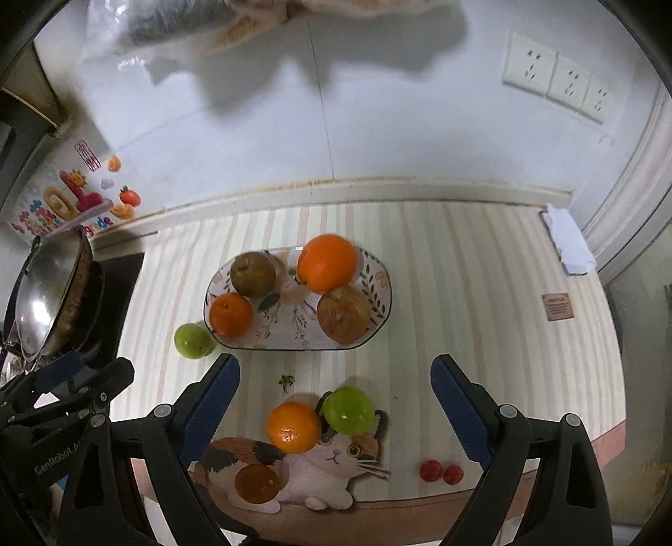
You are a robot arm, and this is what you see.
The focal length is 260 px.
**Question:** is the large orange at column 327, row 262 over 0.03 metres wide
True or false?
**Answer:** true

**Question:** How do the plate and the green fruit at column 346, row 408 compare, which is closer to the camera?
**Answer:** The green fruit, by the look of it.

